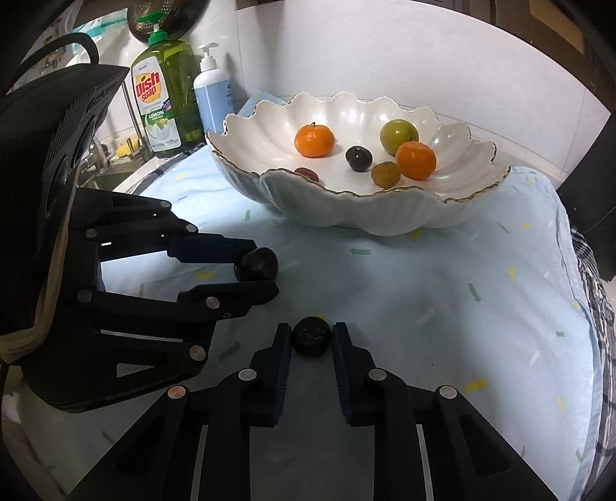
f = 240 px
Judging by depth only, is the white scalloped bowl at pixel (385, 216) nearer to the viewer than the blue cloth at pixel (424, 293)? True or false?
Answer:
True
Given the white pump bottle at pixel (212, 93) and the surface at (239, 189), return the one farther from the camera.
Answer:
white pump bottle at pixel (212, 93)
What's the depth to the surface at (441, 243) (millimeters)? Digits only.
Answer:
173
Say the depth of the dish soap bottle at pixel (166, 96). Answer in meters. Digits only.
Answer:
0.253
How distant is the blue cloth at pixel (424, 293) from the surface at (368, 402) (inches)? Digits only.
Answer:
3.9
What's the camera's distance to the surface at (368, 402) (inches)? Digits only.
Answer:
2.6
